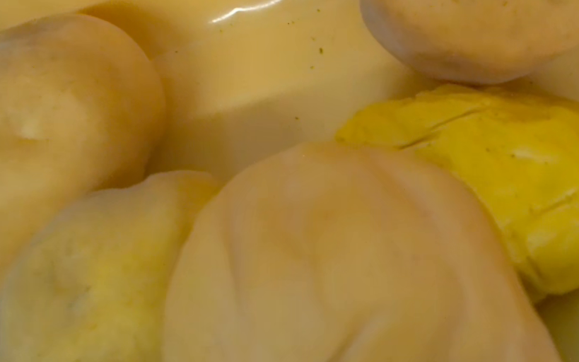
[INFO] the spot at 289,20 distance to camera: 19.3 cm
[INFO] the spot at 278,133 z-depth: 18.8 cm
[INFO] viewer distance to the spot at 98,122: 16.1 cm
[INFO] larger camera distance the spot at 326,24 or the spot at 436,26: The spot at 326,24
[INFO] the spot at 289,20 to the spot at 253,58 dist: 2.0 cm
[INFO] the spot at 253,58 range from camera: 19.6 cm
